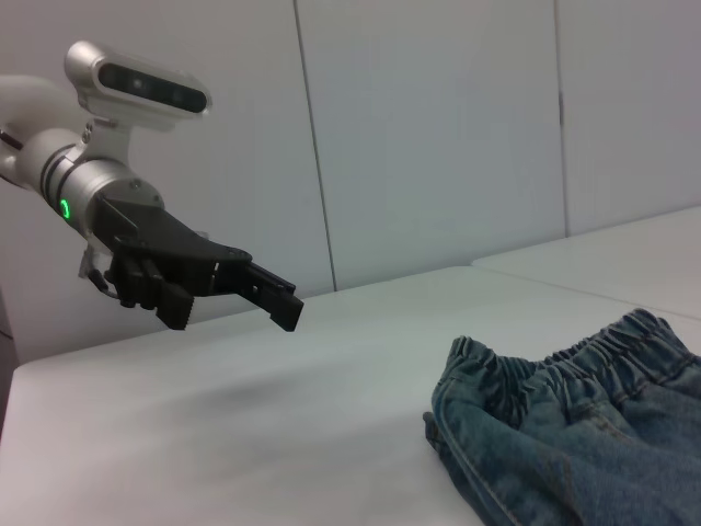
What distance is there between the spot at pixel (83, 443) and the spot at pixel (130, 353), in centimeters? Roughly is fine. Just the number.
23
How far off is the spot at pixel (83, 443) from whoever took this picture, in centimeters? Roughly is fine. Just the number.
53
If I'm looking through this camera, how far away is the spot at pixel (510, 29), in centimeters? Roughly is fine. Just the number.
91
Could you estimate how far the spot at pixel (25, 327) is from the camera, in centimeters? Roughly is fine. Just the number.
77
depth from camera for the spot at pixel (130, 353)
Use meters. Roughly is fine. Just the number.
0.75
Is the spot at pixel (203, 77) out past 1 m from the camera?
No.
